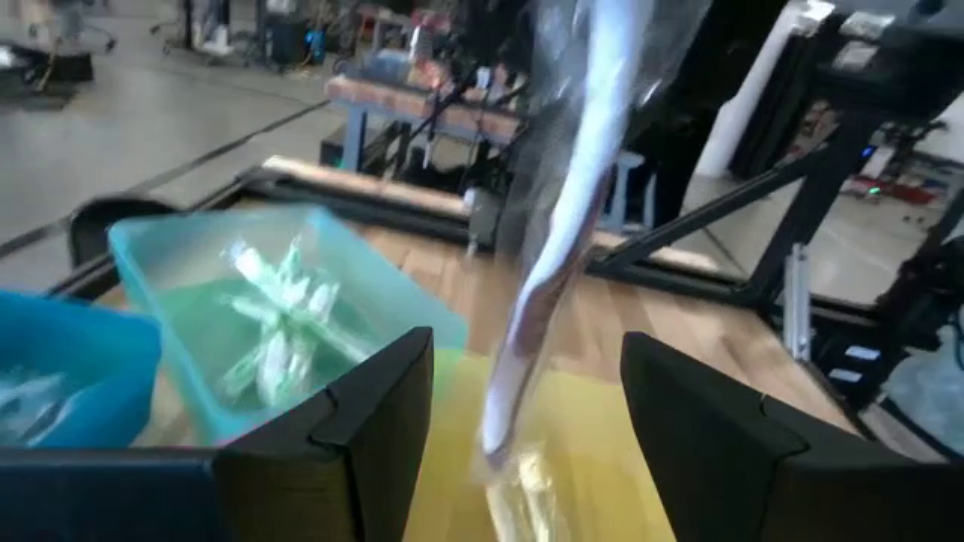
the blue bin at (82, 345) distance along gripper axis	17.9 cm.
the blue bin at (82, 345) horizontal side vs hand	Left.
